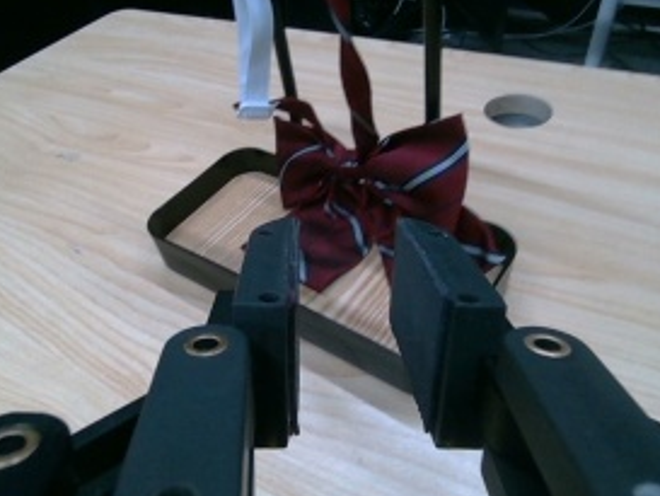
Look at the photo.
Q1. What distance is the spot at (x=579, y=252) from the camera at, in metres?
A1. Its depth is about 0.302 m.

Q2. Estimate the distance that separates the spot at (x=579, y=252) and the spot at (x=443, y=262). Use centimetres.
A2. The distance is about 24.6 cm.

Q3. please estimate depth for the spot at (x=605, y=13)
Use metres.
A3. That's 1.425 m.

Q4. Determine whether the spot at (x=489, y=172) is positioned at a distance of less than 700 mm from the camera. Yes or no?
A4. yes

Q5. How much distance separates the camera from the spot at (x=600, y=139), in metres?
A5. That's 0.375 m.

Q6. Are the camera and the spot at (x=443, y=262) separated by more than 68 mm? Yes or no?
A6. yes

